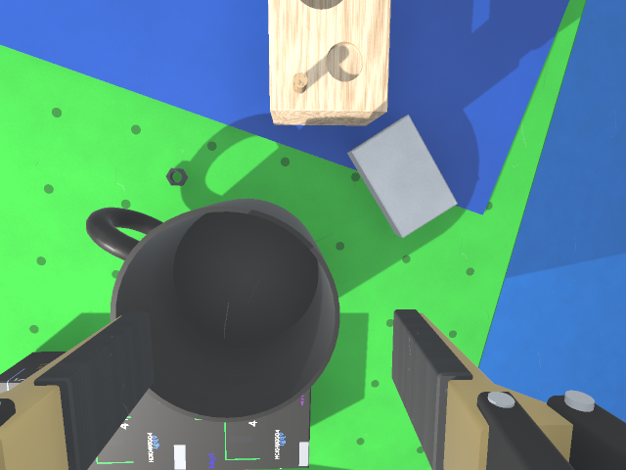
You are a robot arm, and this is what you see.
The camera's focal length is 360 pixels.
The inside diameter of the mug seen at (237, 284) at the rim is 88 mm.
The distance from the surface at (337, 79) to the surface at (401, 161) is 59 mm.
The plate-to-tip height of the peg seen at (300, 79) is 12 mm.
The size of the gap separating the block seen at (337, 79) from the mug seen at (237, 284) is 42 mm.
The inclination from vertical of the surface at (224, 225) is 90 deg.
